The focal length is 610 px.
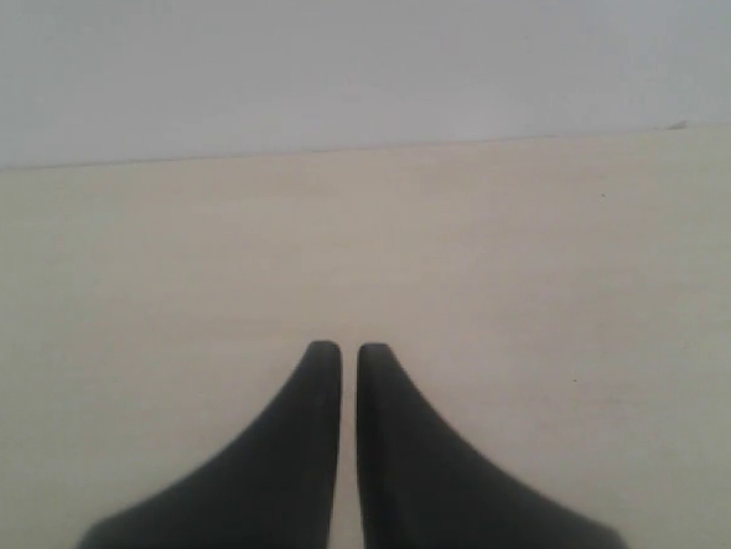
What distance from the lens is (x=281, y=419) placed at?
86 millimetres

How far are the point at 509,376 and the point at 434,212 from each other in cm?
19.0

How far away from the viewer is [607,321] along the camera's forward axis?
0.42 metres

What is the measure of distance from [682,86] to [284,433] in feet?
2.03

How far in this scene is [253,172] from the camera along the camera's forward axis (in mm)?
597

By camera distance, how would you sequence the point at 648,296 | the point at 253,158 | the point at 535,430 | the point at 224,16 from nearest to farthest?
the point at 535,430 < the point at 648,296 < the point at 224,16 < the point at 253,158

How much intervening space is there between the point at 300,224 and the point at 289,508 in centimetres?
47.0

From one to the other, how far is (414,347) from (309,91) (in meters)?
0.29

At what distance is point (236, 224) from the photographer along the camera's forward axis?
528 mm

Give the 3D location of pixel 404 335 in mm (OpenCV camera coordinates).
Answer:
(26, 41, 414)

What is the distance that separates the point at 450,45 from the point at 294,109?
15.8 cm

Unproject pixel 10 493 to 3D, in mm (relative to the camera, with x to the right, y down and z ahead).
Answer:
(-190, 117, 334)

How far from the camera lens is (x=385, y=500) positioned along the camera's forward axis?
6.7 centimetres

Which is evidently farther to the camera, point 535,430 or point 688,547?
point 535,430

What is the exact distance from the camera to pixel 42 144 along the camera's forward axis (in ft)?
1.96

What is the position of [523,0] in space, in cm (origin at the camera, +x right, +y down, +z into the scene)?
(13.8, -23.9, 52.8)

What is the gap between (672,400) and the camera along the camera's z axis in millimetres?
362

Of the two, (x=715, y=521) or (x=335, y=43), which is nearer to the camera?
(x=715, y=521)

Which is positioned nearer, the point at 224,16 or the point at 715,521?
the point at 715,521

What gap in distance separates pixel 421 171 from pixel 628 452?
12.88 inches

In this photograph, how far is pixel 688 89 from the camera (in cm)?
58.2

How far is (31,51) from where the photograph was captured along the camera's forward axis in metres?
0.54

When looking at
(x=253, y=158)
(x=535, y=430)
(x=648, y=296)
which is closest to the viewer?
(x=535, y=430)
